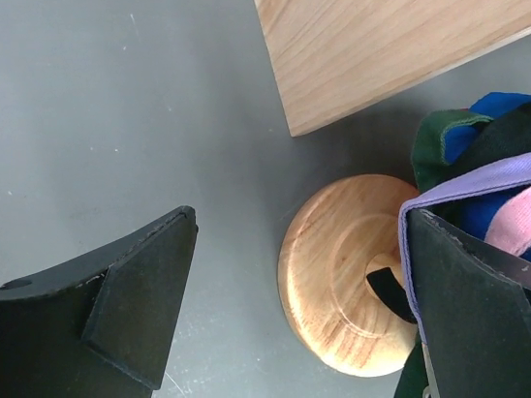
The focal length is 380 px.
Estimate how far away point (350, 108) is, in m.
0.219
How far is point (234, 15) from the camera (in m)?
0.292
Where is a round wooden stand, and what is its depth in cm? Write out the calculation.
Position in the image: (342, 235)
Endpoints: (346, 373), (348, 178)
Size in pixels = √((348 − 346)² + (373 − 178)²) = 195 px
Actual size ≈ 14.5 cm
Distance from the camera = focal length × actual size ÷ size in pixels = 380 × 14.5 ÷ 195 = 28.3 cm
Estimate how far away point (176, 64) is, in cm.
27.2
